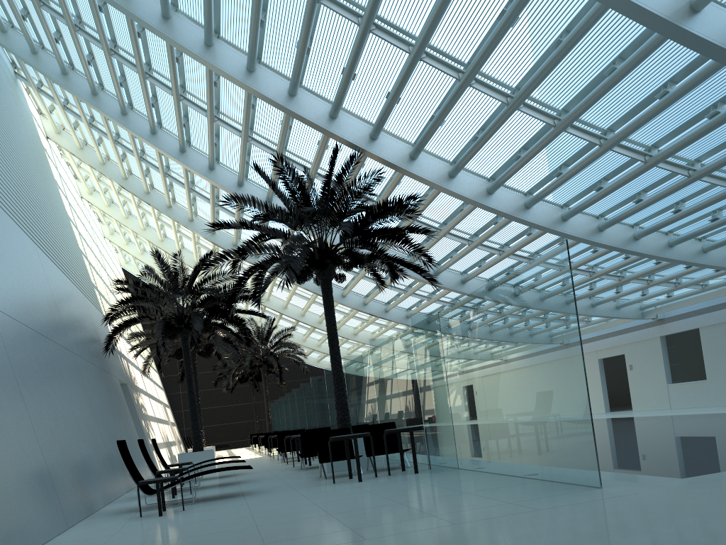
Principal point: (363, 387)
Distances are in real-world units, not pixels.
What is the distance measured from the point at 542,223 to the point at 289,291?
1592 cm

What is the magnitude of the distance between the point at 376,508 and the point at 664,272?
1506 centimetres

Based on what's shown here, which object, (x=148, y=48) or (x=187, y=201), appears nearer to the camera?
(x=148, y=48)

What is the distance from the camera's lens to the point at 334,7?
1027 cm

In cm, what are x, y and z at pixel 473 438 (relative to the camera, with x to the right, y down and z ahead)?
(170, 78, 952)

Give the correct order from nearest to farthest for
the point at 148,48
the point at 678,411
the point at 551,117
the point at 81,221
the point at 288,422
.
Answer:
the point at 551,117
the point at 148,48
the point at 678,411
the point at 81,221
the point at 288,422

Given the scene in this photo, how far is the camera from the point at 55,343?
12.0 meters

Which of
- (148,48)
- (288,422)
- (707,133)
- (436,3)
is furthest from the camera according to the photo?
(288,422)

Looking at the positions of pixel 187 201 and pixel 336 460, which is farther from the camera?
pixel 187 201

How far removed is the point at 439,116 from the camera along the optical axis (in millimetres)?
11778

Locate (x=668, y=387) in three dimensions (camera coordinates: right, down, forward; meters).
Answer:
(10.89, 0.01, 22.00)

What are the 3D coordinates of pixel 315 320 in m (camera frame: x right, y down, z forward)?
(-2.39, -3.41, 31.40)

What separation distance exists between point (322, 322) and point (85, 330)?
16.1 meters

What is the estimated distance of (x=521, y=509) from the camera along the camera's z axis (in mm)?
5767

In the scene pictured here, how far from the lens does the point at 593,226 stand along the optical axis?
14.5 m

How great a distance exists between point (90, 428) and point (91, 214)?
75.4ft

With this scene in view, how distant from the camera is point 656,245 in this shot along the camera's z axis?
14806mm

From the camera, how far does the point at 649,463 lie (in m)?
8.27

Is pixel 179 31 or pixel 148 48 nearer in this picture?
pixel 179 31

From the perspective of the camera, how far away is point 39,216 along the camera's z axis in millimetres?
15324

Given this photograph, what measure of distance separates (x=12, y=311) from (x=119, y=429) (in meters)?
7.00

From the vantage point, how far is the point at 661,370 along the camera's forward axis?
22271 mm

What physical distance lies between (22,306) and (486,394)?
7.76 metres
